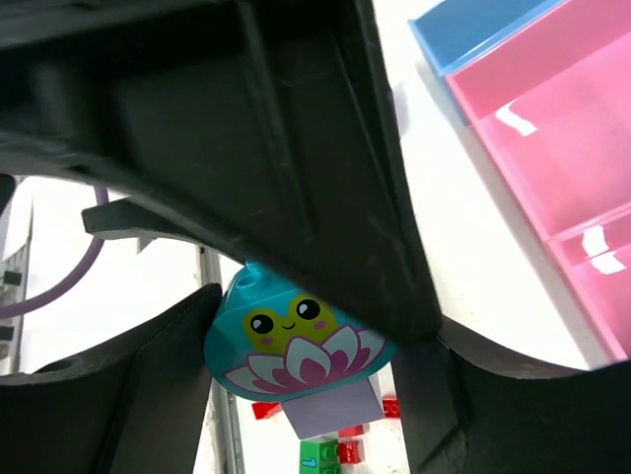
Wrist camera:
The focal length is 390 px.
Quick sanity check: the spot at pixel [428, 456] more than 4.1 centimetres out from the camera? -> Yes.
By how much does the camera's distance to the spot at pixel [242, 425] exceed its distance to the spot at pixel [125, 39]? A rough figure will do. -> 33 centimetres.
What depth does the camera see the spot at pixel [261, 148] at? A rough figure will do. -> 8 centimetres.
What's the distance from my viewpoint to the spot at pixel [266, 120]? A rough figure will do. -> 8 centimetres.
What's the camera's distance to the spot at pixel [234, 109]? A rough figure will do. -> 8 centimetres.
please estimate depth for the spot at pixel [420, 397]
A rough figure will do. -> 10 centimetres.
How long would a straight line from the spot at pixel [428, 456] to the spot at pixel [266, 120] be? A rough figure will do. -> 9 centimetres.
